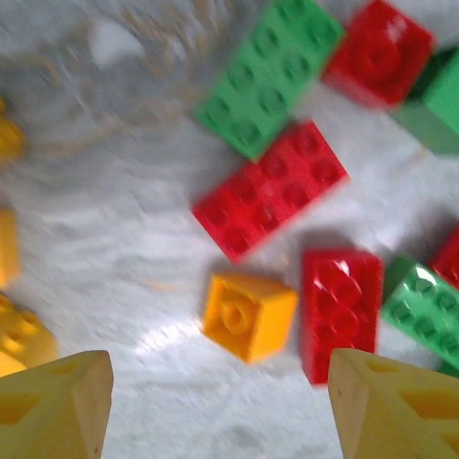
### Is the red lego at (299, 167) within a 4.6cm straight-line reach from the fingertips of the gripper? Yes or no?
No

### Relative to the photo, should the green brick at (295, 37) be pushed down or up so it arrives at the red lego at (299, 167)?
down

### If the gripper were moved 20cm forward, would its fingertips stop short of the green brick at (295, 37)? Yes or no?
No

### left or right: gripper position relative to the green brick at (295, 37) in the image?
left

